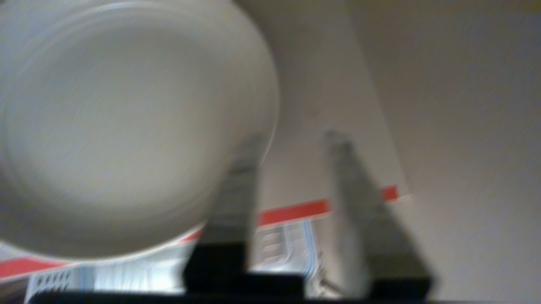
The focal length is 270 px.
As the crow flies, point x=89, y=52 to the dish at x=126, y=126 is 6.9 cm.
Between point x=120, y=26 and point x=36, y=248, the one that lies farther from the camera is point x=120, y=26.
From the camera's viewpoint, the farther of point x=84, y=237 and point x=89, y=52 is point x=89, y=52.
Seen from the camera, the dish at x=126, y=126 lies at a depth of 19.5 cm.
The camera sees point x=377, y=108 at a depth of 21.8 cm.
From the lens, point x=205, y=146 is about 19.5 cm away.
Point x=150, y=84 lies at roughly 20.7 cm from the camera.
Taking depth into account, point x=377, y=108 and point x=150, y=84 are 17.8 cm apart.
